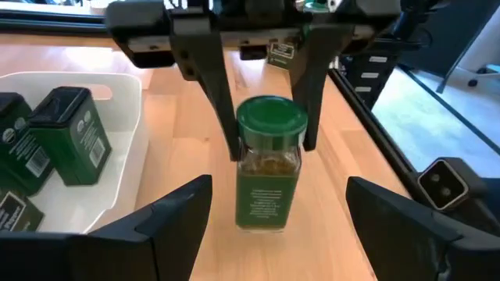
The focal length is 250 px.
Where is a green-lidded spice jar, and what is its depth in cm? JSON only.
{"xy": [271, 117], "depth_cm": 15.4}
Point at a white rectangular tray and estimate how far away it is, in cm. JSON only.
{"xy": [80, 208], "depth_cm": 24.0}
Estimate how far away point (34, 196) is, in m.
0.243
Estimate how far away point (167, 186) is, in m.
0.273
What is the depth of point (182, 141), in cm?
32.2
